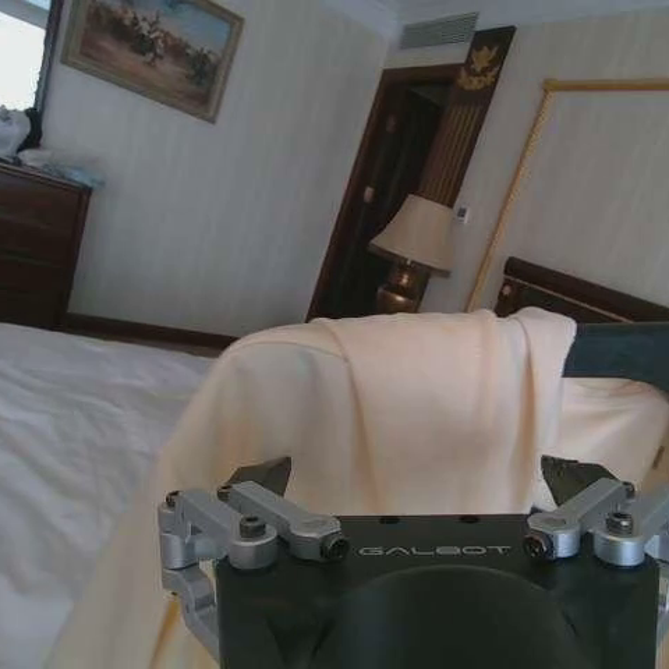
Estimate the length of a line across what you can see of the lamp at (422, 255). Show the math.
True size ≈ 36.1 cm
Endpoints: (376, 252), (450, 257)
Apparent size = √((450 − 376)² + (257 − 252)²) = 74 px
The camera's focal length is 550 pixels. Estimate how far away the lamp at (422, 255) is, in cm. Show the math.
Distance from the camera = focal length × true size / apparent size = 550 × 36.1 / 74 = 268.3 cm
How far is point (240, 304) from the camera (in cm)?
375.5
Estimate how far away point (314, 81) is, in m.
3.494
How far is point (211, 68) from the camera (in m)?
3.150
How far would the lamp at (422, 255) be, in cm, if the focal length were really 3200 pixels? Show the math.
Distance from the camera = focal length × true size / apparent size = 3200 × 36.1 / 74 = 1561.1 cm
